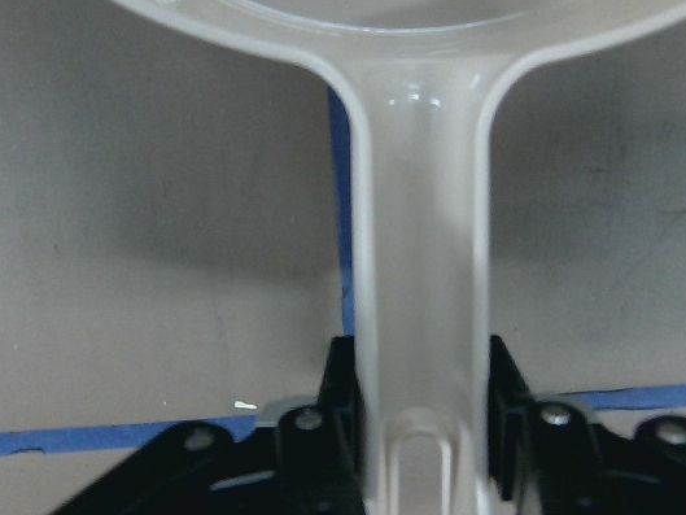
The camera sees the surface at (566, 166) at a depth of 20.7 centimetres.
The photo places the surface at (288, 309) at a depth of 21.6 centimetres.
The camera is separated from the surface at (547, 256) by 21.3 centimetres.
